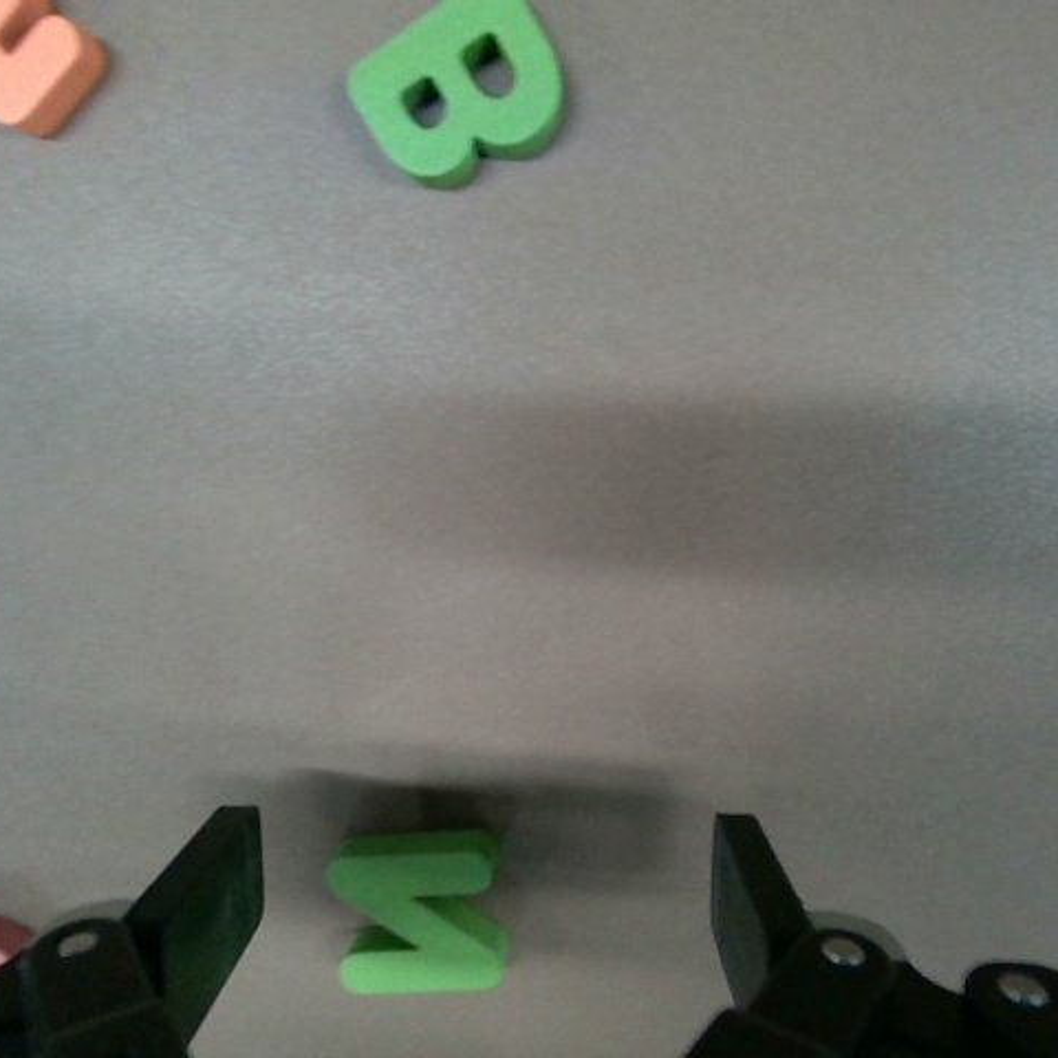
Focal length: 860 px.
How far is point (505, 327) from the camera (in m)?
0.149
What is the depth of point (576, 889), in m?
0.167
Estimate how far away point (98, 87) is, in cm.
14.5
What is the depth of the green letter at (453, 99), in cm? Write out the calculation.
Actual size: about 3.1 cm
Edges: (379, 145), (548, 41)
Apparent size = sqrt((548 - 379)^2 + (145 - 41)^2) = 198 px
Depth = focal length * actual size / apparent size = 860 * 3.1 / 198 = 13.5 cm
